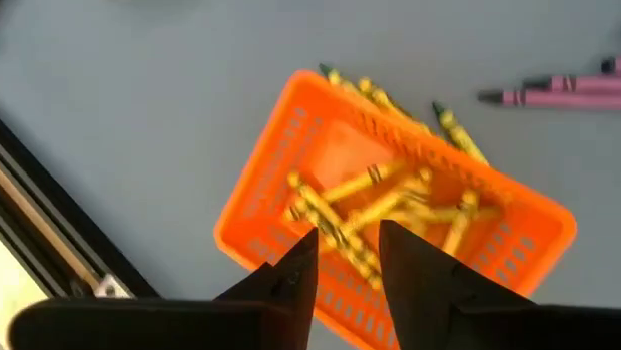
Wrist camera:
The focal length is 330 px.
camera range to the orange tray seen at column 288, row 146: 20.3 centimetres.
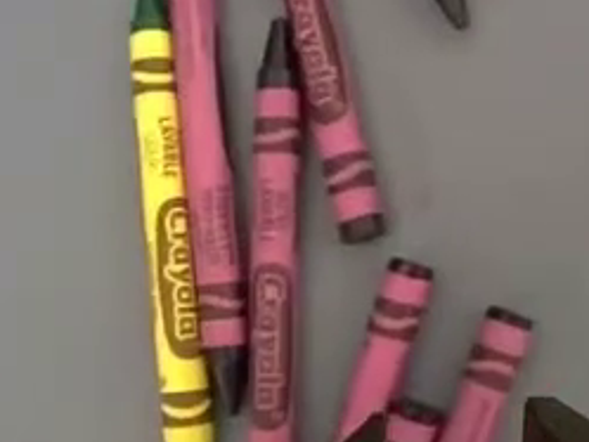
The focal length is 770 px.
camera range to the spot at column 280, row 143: 13.7 centimetres.
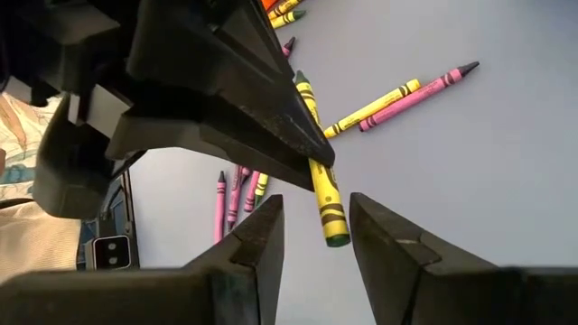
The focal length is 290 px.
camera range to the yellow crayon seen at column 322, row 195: 10.5 centimetres.
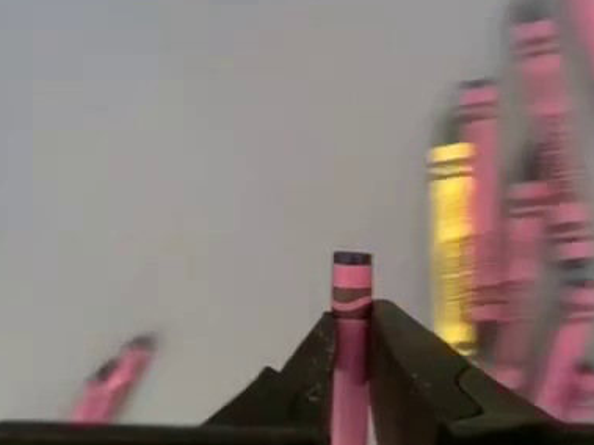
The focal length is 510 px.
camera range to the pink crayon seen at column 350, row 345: 9.2 centimetres.
